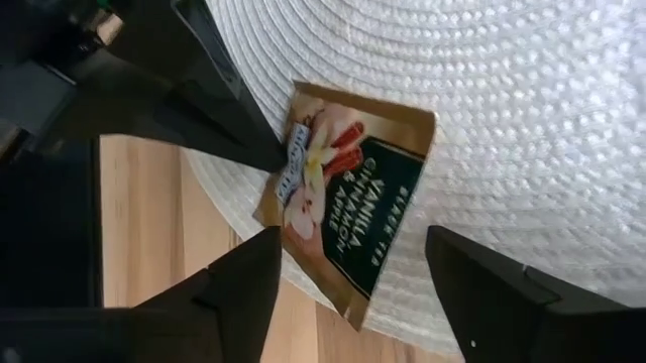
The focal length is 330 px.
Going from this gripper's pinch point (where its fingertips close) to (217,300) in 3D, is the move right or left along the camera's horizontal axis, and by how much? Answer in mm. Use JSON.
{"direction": "left", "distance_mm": 31}

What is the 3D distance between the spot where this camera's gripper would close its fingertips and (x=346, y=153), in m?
0.030

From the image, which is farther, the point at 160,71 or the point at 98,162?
the point at 98,162

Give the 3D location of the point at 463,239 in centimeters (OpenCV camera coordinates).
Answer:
(3.8, 1.6, 9.2)

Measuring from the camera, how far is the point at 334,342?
12.5 centimetres

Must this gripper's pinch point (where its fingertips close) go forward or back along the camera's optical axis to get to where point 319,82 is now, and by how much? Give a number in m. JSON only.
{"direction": "forward", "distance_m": 0.022}

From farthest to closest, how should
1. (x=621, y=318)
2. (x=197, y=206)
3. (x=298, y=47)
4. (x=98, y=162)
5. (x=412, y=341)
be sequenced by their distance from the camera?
1. (x=98, y=162)
2. (x=197, y=206)
3. (x=298, y=47)
4. (x=412, y=341)
5. (x=621, y=318)

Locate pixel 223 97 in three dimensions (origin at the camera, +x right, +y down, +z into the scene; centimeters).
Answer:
(-3.7, -3.0, 11.6)

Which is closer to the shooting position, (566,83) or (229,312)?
(229,312)

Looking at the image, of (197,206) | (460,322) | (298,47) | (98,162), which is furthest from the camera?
(98,162)

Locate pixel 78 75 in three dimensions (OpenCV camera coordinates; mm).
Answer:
(-71, -31, 92)

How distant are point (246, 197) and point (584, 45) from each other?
0.432 feet

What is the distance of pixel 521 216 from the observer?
9.3cm

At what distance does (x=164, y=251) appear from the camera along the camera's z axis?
0.183 meters

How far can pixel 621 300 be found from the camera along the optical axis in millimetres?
82

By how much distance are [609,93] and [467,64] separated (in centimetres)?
3.7

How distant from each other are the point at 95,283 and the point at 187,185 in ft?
0.395

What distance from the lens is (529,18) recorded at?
0.308ft

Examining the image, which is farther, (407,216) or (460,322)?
(407,216)

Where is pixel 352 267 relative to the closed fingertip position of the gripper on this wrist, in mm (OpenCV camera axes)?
(-2, 11, 6)

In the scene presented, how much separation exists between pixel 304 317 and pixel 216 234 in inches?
2.39

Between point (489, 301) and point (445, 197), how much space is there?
0.127 feet

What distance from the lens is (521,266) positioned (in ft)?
0.243

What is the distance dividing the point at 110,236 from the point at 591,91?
256mm

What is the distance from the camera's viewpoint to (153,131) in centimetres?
11.6

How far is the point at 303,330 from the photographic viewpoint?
133 millimetres

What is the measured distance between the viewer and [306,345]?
13.2 cm
